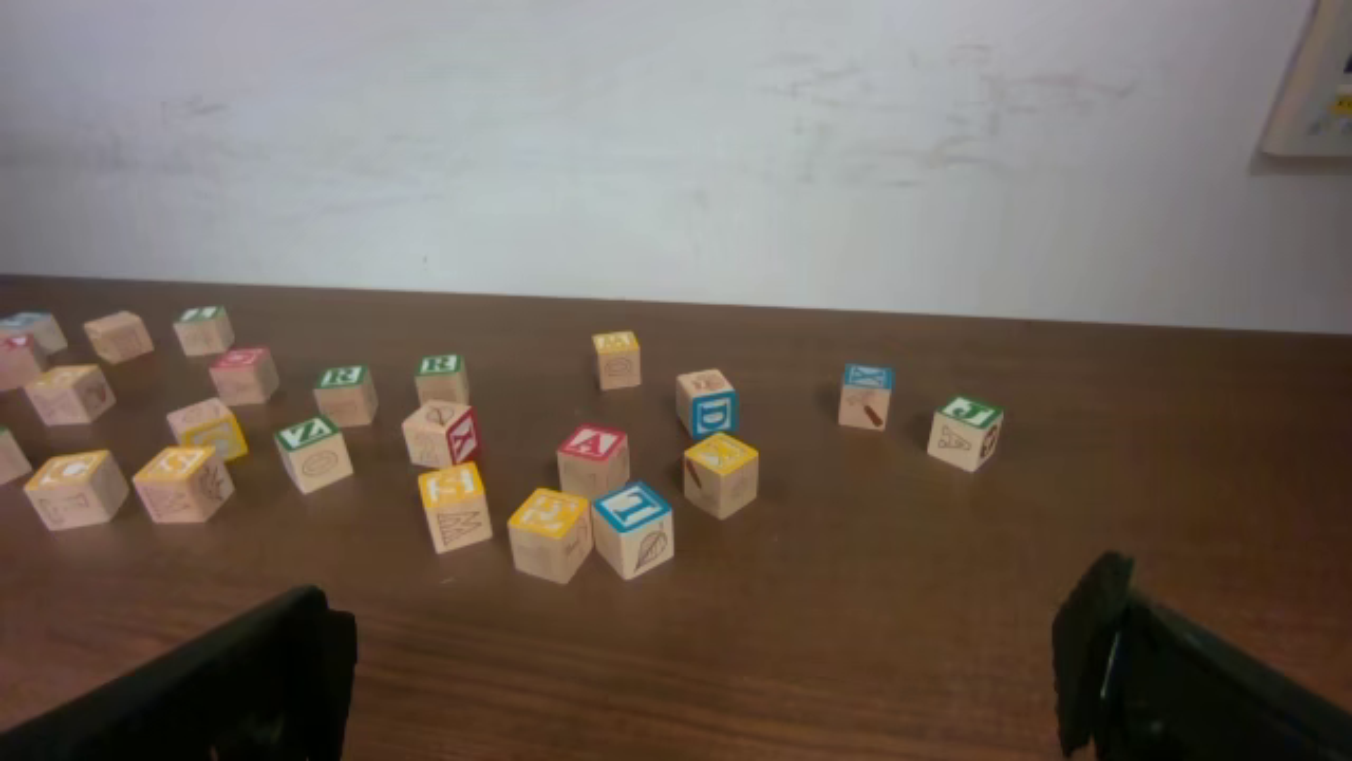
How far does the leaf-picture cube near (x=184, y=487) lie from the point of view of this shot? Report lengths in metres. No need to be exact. 0.37
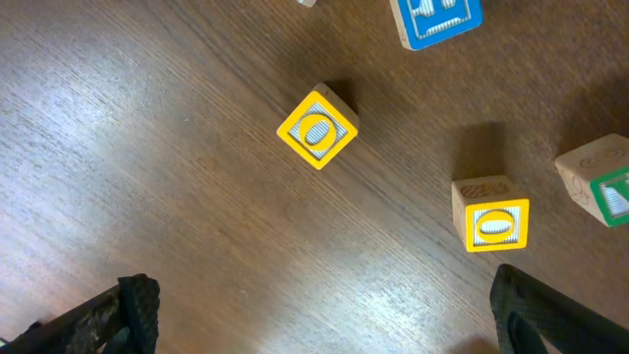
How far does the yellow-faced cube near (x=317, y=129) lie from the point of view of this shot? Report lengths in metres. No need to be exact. 0.16
